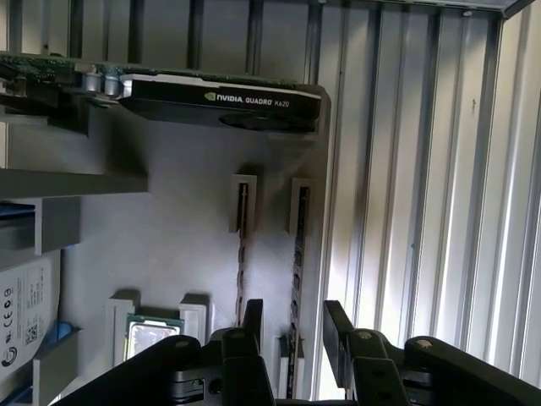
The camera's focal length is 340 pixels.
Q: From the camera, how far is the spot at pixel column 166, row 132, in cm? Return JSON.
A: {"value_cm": 21.4}
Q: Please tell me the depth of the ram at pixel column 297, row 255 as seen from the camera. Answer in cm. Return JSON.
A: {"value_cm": 22.1}
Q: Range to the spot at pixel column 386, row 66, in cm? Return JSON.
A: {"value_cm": 21.9}
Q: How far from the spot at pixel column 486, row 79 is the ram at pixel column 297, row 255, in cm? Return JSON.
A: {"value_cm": 17.2}
